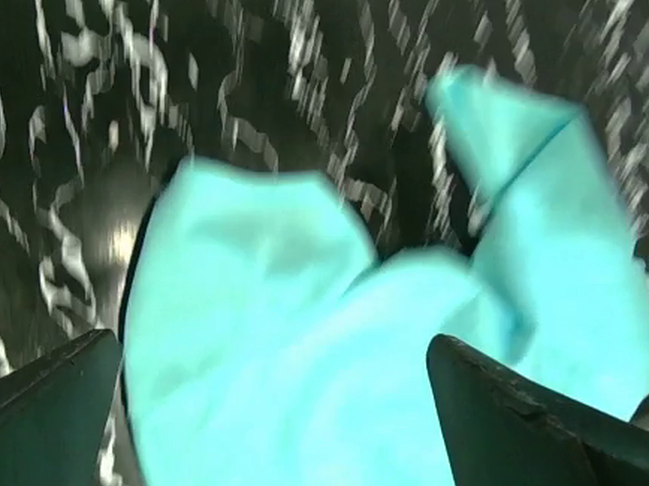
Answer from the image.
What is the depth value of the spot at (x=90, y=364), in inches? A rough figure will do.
5 inches
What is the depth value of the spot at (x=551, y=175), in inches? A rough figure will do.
19 inches
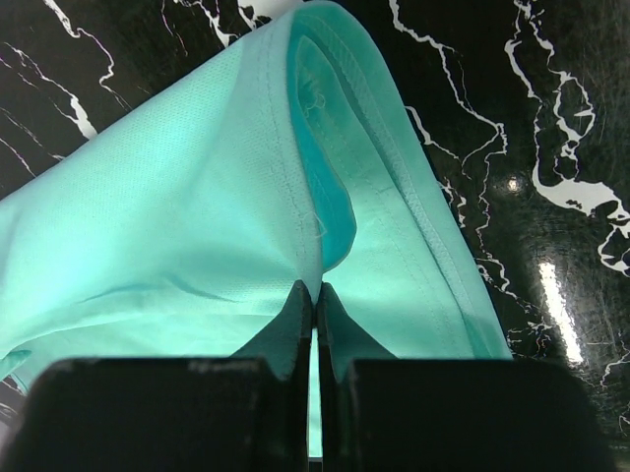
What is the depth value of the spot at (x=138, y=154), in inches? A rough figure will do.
7 inches
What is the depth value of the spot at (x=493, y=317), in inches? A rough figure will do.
8 inches
